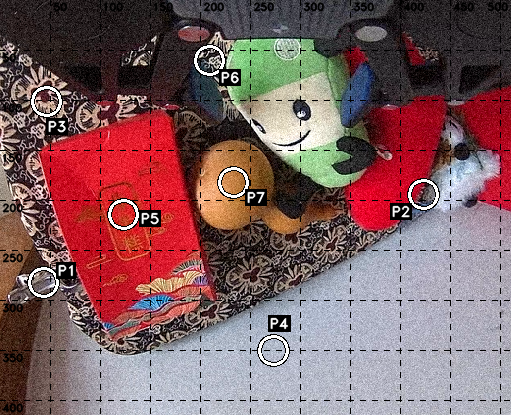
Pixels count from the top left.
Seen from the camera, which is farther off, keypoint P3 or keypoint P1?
keypoint P1

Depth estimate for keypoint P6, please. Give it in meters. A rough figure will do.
roughly 0.20 metres

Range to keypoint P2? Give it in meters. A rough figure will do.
roughly 0.32 metres

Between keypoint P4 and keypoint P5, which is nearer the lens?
keypoint P5

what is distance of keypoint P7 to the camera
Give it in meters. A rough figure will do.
roughly 0.19 metres

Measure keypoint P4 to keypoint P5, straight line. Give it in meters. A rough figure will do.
roughly 0.18 metres

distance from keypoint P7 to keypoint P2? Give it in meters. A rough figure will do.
roughly 0.25 metres

